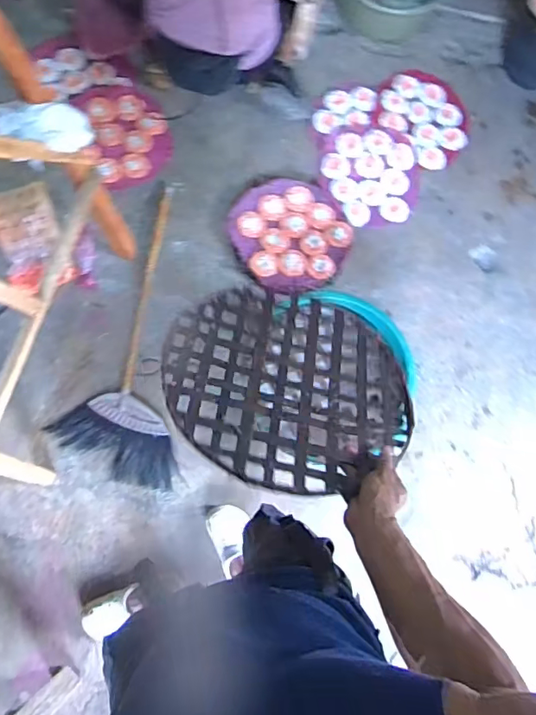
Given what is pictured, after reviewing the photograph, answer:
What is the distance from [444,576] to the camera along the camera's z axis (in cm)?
132.1

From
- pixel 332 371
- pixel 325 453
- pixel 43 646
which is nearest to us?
pixel 325 453

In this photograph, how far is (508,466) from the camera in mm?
1391

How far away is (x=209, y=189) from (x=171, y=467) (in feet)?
2.750

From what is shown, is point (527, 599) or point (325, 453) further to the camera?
point (527, 599)

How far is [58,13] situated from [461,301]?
4.995ft

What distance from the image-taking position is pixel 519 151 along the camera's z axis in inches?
62.70

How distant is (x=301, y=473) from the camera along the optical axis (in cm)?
67.2

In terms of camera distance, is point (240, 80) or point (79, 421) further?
point (240, 80)

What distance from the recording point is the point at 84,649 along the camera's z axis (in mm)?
1267

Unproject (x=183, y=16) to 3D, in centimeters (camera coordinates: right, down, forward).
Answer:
(-21.2, -85.7, 130.6)

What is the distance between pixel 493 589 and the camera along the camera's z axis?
1.311 m

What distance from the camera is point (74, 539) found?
1327mm

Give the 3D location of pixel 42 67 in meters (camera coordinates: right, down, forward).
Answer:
(-0.678, -0.871, 1.565)

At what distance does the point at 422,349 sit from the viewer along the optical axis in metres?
1.458

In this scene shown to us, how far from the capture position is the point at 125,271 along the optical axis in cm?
149.0

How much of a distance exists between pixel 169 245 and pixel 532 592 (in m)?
1.345

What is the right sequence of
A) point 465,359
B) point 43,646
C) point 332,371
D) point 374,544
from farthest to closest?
1. point 465,359
2. point 43,646
3. point 332,371
4. point 374,544

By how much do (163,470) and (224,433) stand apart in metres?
0.739

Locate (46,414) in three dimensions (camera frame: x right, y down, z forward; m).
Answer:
(-0.599, 0.153, 1.405)

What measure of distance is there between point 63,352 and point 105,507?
1.428 feet

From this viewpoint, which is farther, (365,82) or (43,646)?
(365,82)

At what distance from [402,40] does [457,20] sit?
0.608 feet
